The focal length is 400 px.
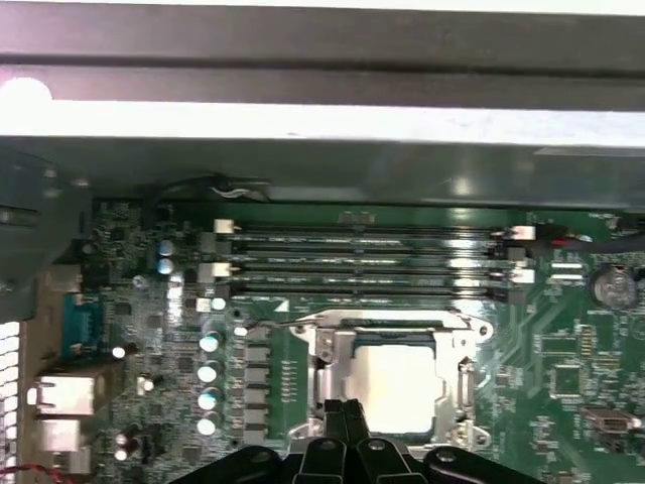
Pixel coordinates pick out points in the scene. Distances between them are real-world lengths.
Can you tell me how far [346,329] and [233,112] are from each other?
156 millimetres

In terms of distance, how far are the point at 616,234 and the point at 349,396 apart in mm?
162

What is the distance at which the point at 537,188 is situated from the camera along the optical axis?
162 millimetres

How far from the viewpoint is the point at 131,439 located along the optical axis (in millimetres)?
192

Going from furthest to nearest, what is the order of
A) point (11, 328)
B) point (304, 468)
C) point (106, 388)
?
point (106, 388) → point (11, 328) → point (304, 468)

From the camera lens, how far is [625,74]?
2.25 inches

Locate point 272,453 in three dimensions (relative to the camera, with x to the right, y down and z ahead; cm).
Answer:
(-1.3, 5.5, 10.5)

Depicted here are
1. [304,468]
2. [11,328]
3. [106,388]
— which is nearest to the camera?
[304,468]

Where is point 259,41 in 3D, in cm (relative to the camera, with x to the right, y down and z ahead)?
(-0.9, -2.9, 5.7)

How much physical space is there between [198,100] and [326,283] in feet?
0.500

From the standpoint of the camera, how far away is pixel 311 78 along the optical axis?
5.8 centimetres

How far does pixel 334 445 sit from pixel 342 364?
3.51 inches

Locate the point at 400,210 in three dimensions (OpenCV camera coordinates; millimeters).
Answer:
(39, -18, 201)

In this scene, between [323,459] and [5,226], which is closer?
[323,459]

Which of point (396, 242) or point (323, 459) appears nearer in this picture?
point (323, 459)

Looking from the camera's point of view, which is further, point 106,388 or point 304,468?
point 106,388

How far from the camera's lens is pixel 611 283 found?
7.88 inches

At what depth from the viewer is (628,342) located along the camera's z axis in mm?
206

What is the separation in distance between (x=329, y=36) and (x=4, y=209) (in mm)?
121

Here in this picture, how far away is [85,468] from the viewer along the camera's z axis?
0.187m

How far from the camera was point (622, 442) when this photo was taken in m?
0.198

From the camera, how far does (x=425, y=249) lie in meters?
0.203

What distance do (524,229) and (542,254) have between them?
1.4 cm
